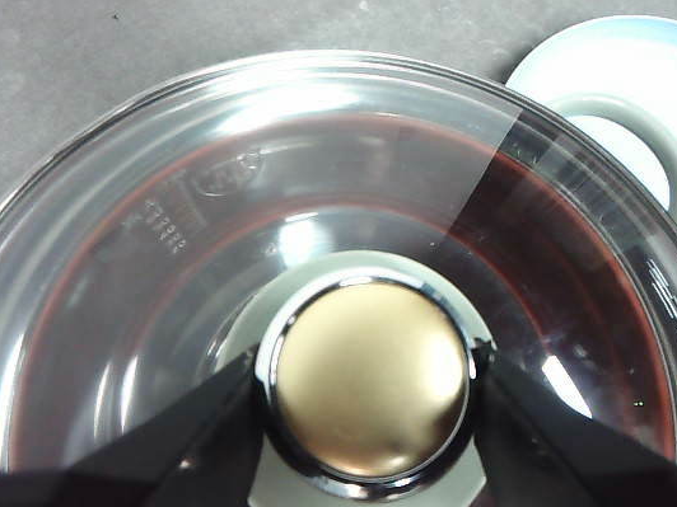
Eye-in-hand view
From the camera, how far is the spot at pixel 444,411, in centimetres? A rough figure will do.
11 centimeters
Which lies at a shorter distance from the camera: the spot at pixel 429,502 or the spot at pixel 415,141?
the spot at pixel 429,502
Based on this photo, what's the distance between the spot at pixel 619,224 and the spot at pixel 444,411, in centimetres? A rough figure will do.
12 centimeters
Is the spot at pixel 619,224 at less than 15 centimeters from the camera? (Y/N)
N
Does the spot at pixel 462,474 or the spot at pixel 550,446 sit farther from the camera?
the spot at pixel 462,474
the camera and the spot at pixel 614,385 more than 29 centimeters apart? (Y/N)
N
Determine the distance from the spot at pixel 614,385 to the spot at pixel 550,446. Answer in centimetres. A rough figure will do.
12 centimeters
